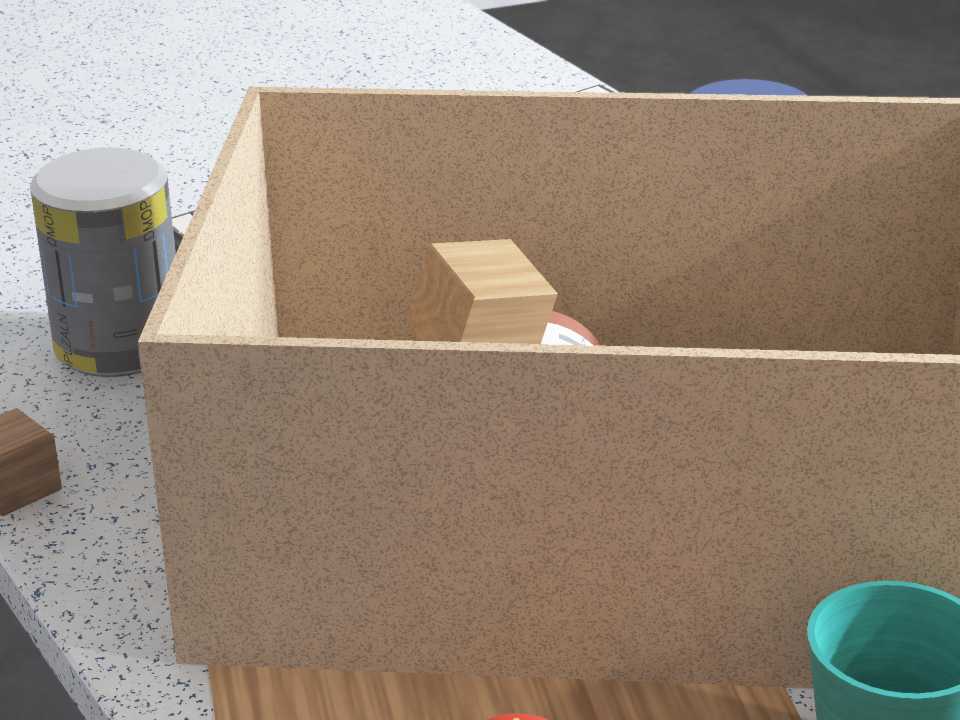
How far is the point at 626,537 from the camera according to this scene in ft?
2.880

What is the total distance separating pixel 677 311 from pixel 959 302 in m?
0.148

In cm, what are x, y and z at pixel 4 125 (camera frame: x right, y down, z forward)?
(-33.3, -16.4, 144.2)

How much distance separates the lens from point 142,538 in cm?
101.9

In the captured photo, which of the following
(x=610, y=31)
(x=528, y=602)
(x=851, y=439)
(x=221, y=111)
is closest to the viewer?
(x=851, y=439)

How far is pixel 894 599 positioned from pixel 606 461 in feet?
0.434

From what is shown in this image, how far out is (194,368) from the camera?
0.851 m

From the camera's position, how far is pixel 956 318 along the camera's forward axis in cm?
109.4

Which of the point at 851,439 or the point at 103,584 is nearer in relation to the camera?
the point at 851,439

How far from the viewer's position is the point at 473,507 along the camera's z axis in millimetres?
876

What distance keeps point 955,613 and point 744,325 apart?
299 millimetres

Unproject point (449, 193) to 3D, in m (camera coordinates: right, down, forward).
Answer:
(-0.016, -0.088, 1.083)

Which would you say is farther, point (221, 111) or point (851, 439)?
point (221, 111)

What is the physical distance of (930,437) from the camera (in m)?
0.840

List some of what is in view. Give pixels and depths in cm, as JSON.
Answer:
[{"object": "block", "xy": [480, 295], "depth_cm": 93.8}]

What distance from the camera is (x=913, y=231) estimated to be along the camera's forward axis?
1.073 m

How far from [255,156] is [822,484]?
14.26 inches

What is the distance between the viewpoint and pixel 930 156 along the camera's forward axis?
3.447 ft
